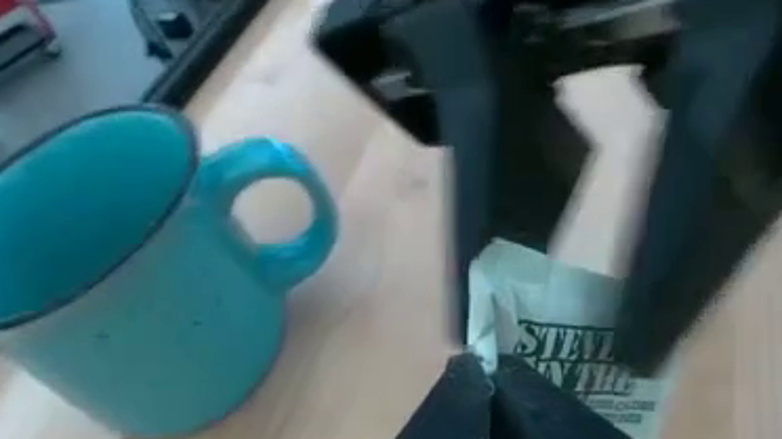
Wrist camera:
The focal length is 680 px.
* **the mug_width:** 13.3 cm.
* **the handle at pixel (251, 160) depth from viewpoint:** 26.0 cm.
